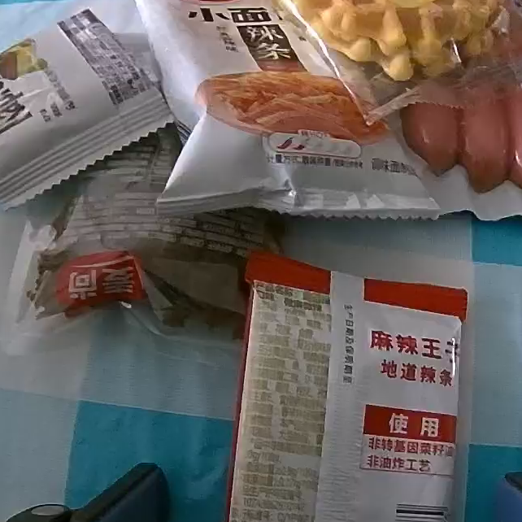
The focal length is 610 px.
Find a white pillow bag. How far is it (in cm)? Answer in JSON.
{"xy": [256, 102], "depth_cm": 14.4}
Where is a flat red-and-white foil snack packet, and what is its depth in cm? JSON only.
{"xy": [345, 443], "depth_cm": 14.6}
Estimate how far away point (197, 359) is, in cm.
16.5
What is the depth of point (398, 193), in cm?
15.5
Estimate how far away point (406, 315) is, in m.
0.161
